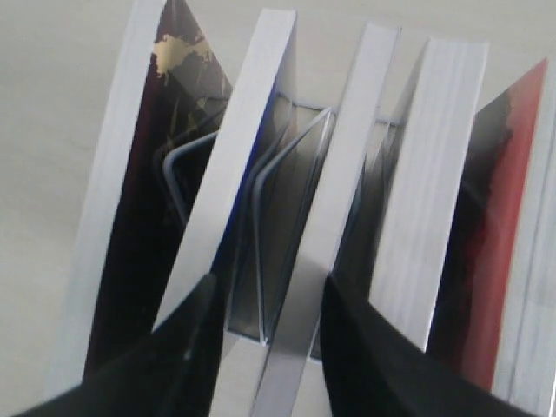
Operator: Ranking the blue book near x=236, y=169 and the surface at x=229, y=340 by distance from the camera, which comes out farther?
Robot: surface at x=229, y=340
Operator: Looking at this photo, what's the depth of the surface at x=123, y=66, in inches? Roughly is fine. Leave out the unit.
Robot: 6
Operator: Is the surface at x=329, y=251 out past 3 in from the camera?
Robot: yes
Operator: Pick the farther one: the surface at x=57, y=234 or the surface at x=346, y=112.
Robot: surface at x=57, y=234
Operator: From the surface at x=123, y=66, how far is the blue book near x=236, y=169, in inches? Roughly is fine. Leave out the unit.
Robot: 2
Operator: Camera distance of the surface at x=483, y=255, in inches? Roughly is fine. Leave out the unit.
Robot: 5
